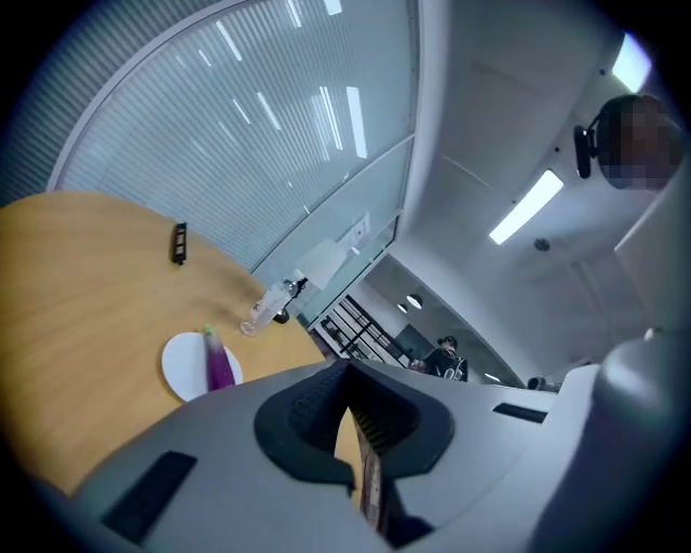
Taking the surface at 362,238 as the closer one, how much farther is the surface at 477,374 in meters? Answer: 1.63 m.
Work out whether the surface at 368,224 or the surface at 348,335 is the more distant one. Answer: The surface at 348,335.
please estimate depth for the surface at 294,288
[meters] Answer: 0.43 m.
At what distance from the camera does the surface at 337,279 appear in meters? Answer: 2.32 m.
What depth would a depth sensor at the camera report for the surface at 447,365 in meters? Answer: 1.46 m.
Next, the distance between the surface at 348,335 and the surface at 447,365. [meters] Answer: 1.96 m.
